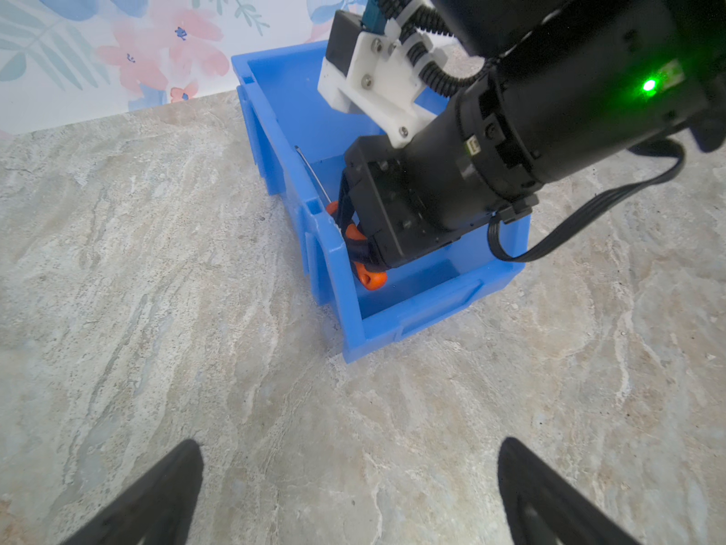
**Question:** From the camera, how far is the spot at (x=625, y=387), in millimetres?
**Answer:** 259 millimetres, roughly.

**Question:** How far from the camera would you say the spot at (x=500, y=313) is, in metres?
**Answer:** 0.281 metres or so.

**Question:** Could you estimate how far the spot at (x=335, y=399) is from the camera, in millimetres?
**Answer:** Around 232 millimetres.

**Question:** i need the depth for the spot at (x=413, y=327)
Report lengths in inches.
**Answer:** Somewhere near 8.9 inches.

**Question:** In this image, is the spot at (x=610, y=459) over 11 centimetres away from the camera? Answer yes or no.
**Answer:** yes

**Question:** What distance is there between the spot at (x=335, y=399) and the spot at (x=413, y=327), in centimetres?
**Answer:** ~7.9 centimetres

